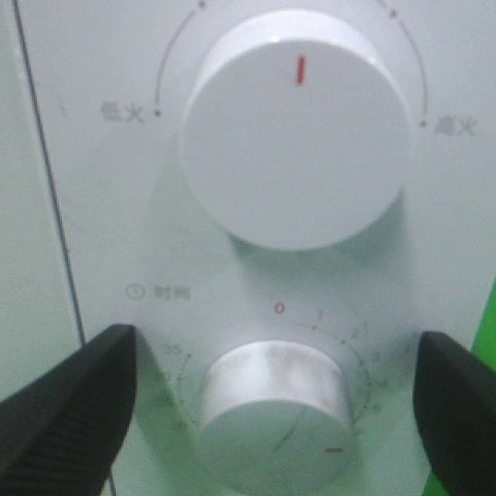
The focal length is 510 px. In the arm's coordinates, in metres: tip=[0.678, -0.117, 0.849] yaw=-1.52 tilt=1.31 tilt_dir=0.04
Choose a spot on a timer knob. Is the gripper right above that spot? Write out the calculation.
Timer knob: at (280, 408)
Going straight down, the gripper lands at: (282, 362)
Gap right in the image: about -0.001 m
Gap up in the image: about -0.011 m
Image right, in the arm's axes = (cos(yaw), sin(yaw)) = (cos(-1.52), sin(-1.52)) = (0.051, -0.999)
Image up, in the arm's axes = (-sin(yaw), cos(yaw)) = (0.999, 0.051)
Move = gap right * image right + gap up * image up = -0.001 * (0.051, -0.999) + (-0.011) * (0.999, 0.051) = (-0.011, 0.000) m
Goal = tip + move = (0.678, -0.117) + (-0.011, 0.000) = (0.667, -0.117) m
Distance to move = sqrt((-0.011)^2 + 0.000^2) = 0.011 m
Lined up (within 0.02 m)? 0.011 < 0.02, so yes
